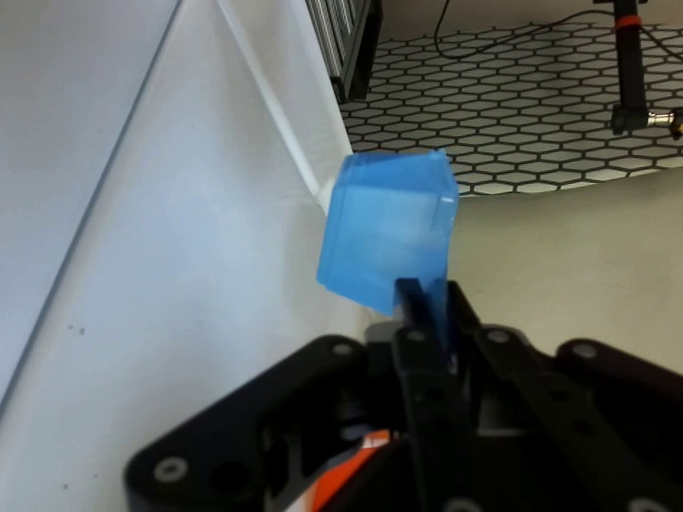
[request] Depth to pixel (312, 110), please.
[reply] Around 34.2 cm.
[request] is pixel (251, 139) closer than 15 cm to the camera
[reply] No
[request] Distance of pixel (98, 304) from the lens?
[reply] I'd estimate 16.0 cm.
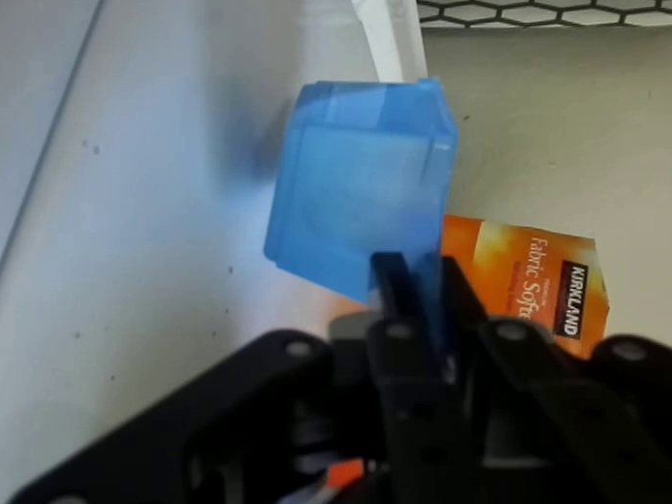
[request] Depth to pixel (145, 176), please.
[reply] Around 18.5 cm.
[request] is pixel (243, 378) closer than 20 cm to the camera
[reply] Yes
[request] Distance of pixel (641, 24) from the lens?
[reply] I'd estimate 77.2 cm.
